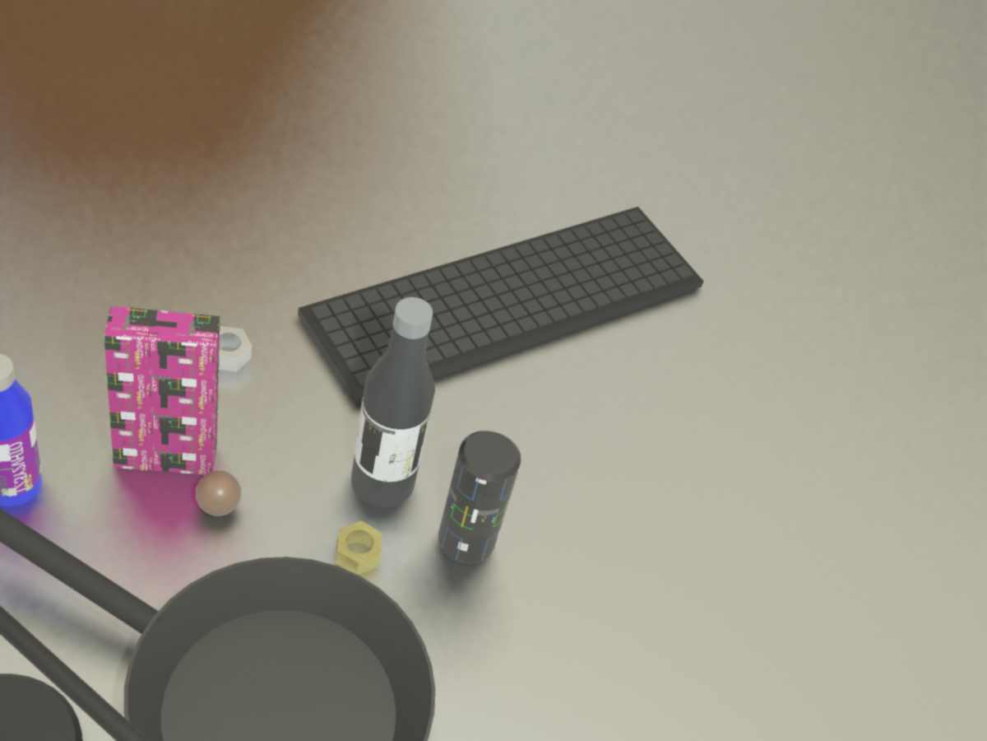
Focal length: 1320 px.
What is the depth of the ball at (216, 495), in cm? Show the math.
Real span ≈ 3.9 cm
Edges: (208, 513), (228, 472)
Apparent span = √((228 - 208)² + (513 - 472)²) = 46 px
Distance = focal length × real span / apparent span = 1320 × 3.9 / 46 = 111.9 cm
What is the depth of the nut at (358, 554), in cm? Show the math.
Real span ≈ 4.7 cm
Edges: (357, 574), (361, 521)
Apparent span = √((361 - 357)² + (574 - 521)²) = 53 px
Distance = focal length × real span / apparent span = 1320 × 4.7 / 53 = 117.1 cm
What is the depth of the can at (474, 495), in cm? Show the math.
Real span ≈ 5.1 cm
Edges: (449, 489), (508, 504)
Apparent span = √((508 - 449)² + (504 - 489)²) = 61 px
Distance = focal length × real span / apparent span = 1320 × 5.1 / 61 = 110.4 cm
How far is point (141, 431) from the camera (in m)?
1.148
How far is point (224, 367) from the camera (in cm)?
127.8
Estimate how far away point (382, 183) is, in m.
1.499
